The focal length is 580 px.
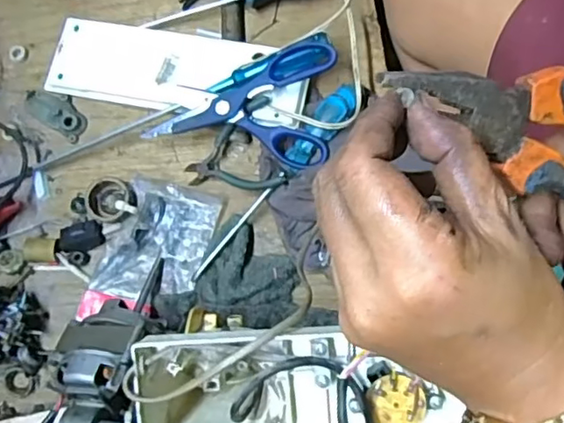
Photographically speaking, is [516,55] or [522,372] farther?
[516,55]

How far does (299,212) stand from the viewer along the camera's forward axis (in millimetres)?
559

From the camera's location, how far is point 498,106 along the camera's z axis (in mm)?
230

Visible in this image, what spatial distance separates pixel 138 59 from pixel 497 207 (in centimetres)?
51.4

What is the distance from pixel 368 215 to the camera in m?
0.180

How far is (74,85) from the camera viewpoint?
63.7cm

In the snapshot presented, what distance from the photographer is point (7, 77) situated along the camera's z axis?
25.94 inches

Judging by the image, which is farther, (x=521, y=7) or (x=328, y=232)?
(x=521, y=7)

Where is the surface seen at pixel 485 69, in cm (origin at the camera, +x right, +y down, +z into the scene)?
(17.9, -12.5, 49.9)

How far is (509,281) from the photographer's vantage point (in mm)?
183

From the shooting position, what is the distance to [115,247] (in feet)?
1.974

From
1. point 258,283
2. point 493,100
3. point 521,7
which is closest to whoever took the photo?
point 493,100

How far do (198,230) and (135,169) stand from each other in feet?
0.325

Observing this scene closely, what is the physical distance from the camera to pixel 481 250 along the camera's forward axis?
181 mm

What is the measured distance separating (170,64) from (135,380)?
14.35 inches

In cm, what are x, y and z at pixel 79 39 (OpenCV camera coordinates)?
(-22.2, -19.0, 64.8)

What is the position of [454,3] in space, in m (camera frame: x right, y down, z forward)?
(0.159, -0.191, 0.522)

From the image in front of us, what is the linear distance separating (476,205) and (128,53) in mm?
525

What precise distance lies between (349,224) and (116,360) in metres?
0.342

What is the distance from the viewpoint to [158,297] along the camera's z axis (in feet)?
1.896

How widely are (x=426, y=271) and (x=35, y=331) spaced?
0.513 metres

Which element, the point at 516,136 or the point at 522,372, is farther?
the point at 516,136

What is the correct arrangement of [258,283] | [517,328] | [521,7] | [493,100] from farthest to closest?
[258,283], [521,7], [493,100], [517,328]
